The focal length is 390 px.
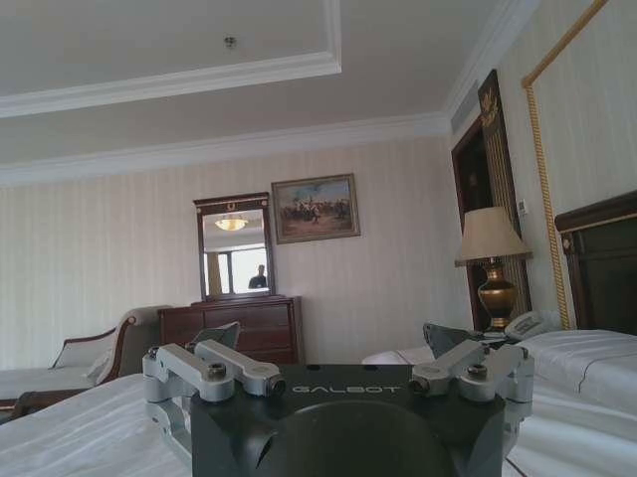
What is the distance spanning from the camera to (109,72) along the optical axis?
2.711 m

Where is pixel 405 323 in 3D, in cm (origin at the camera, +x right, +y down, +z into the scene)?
(80.9, 73.5, 348.5)

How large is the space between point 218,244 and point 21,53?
1.974 metres

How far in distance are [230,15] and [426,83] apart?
1612 mm

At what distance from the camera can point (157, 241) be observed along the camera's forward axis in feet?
12.313

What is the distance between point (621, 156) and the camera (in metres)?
1.446

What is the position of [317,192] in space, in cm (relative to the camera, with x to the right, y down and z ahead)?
(1.9, -46.2, 366.8)

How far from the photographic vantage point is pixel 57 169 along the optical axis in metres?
3.912

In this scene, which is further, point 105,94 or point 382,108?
point 382,108

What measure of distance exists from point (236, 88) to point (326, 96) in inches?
28.74

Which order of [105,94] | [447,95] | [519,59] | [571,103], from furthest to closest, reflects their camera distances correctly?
1. [447,95]
2. [105,94]
3. [519,59]
4. [571,103]

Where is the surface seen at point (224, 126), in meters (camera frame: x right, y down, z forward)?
(-0.821, -1.043, 3.531)

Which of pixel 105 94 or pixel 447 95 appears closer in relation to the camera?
pixel 105 94

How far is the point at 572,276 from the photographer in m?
1.729

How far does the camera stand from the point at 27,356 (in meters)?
3.722

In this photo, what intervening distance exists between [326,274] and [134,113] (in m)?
2.106

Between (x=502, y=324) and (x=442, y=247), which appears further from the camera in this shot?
(x=442, y=247)

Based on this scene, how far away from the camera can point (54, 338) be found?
3724mm

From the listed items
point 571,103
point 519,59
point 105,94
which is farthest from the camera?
point 105,94

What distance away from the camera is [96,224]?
12.530 feet

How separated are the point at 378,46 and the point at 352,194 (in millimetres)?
1385

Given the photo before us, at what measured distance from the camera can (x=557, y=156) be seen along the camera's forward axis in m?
1.870

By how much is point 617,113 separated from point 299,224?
2.564 m
